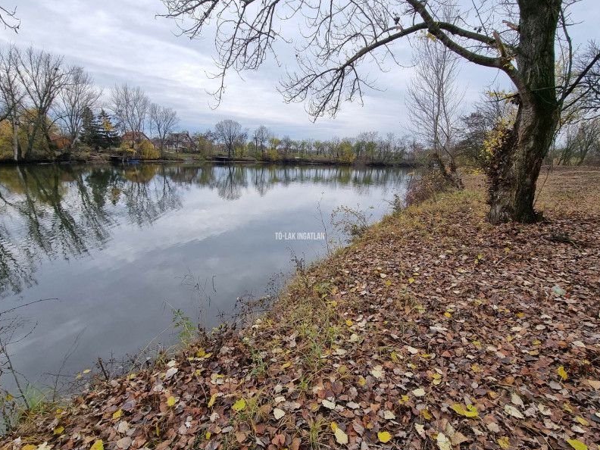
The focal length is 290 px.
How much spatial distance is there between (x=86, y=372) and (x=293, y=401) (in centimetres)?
344

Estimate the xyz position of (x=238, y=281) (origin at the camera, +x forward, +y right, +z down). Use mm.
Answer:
(7136, -1537, 1415)

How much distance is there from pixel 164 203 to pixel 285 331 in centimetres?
1528

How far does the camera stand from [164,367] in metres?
3.66

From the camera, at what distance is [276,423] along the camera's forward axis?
8.02ft

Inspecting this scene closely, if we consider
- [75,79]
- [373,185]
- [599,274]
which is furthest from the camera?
[75,79]

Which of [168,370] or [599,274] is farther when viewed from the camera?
[599,274]

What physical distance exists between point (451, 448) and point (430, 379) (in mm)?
754

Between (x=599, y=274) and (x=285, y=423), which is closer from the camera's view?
(x=285, y=423)

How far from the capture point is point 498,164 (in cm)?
730

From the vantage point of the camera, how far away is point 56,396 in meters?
3.62

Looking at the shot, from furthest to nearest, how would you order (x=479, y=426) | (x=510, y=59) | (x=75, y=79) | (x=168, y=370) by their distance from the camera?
(x=75, y=79), (x=510, y=59), (x=168, y=370), (x=479, y=426)

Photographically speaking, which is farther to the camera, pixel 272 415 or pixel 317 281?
pixel 317 281

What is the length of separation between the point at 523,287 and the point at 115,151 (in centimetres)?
6081

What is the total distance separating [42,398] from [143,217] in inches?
433

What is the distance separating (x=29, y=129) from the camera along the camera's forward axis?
37620mm

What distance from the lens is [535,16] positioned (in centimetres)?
569

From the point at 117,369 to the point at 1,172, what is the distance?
35088mm

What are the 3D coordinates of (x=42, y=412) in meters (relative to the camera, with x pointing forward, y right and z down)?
(3.11, -2.84, 2.07)

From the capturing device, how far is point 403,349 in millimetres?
3326

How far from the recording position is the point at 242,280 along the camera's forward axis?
718cm

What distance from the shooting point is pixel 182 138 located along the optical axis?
79.2 meters

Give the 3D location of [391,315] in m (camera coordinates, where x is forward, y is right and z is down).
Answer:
(4.09, 1.29, 1.29)
